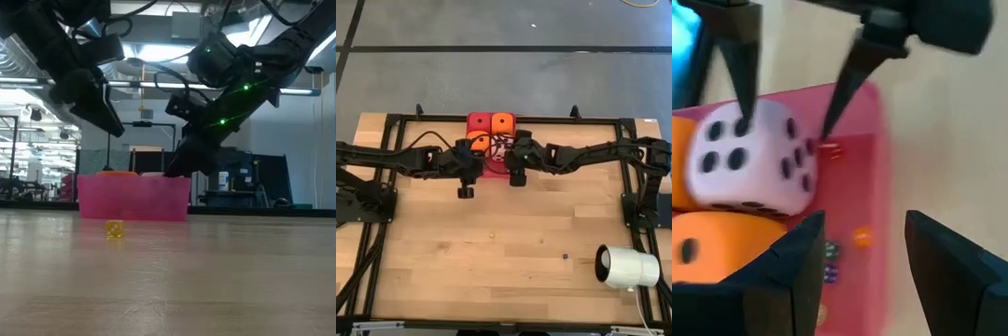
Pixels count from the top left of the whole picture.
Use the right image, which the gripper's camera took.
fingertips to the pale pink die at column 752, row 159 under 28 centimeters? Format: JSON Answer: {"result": true}
